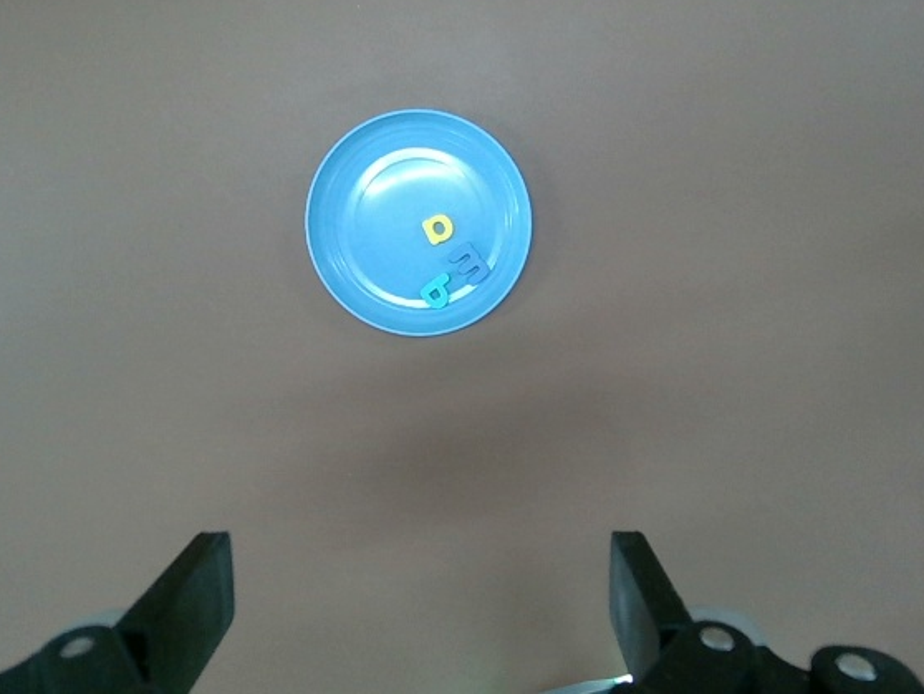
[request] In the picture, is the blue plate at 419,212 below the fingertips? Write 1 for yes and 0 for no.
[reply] 0
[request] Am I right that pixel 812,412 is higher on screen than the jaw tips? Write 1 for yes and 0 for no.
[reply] 1
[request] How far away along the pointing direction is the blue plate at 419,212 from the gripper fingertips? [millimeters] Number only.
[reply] 423
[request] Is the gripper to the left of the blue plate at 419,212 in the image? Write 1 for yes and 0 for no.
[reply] 0
